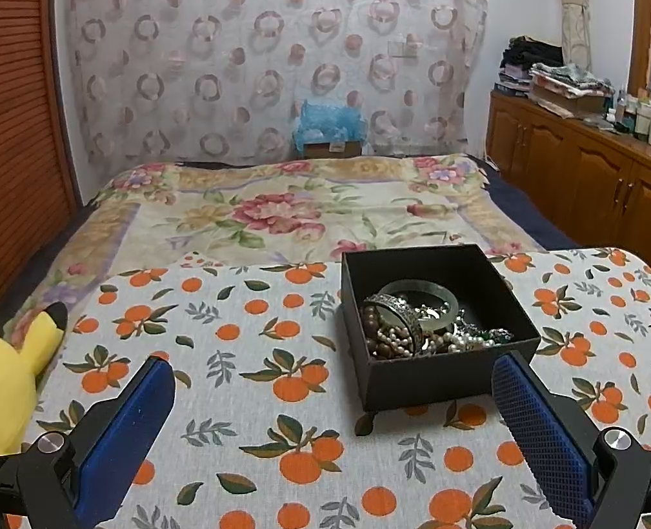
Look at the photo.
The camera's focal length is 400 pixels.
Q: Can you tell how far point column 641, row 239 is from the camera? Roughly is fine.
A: Close to 45 inches.
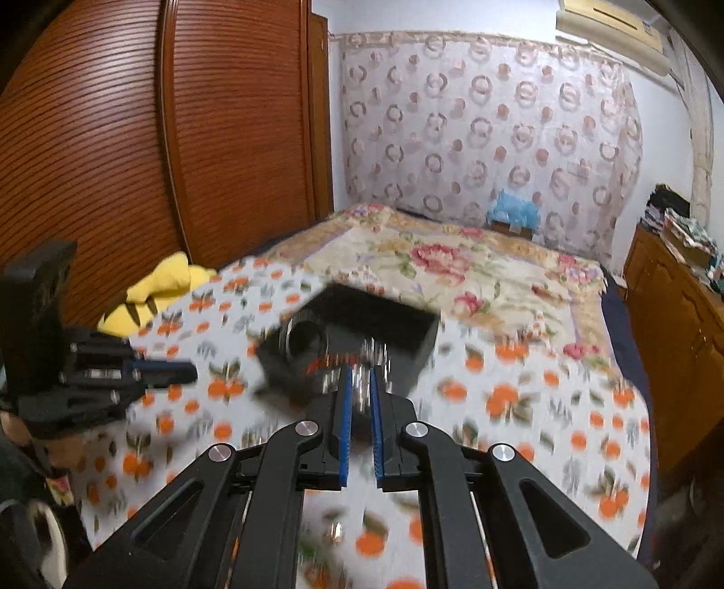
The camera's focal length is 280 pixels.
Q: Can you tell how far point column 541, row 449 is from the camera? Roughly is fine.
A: Close to 7 inches.
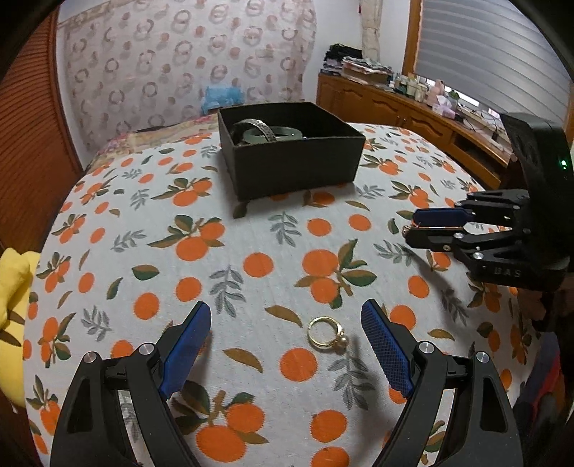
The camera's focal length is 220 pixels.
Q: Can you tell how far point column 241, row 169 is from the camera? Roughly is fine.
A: Close to 7 inches.
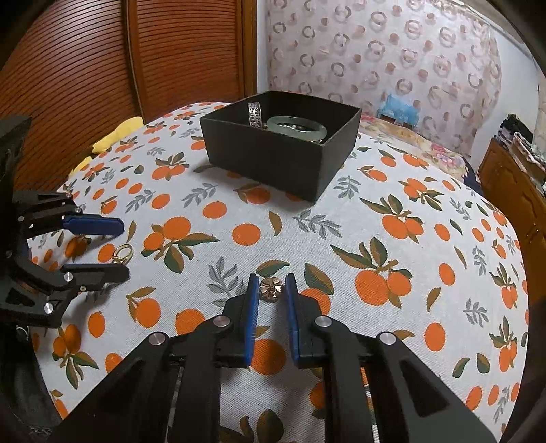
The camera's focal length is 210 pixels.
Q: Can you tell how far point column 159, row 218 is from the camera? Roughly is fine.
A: Close to 7 inches.
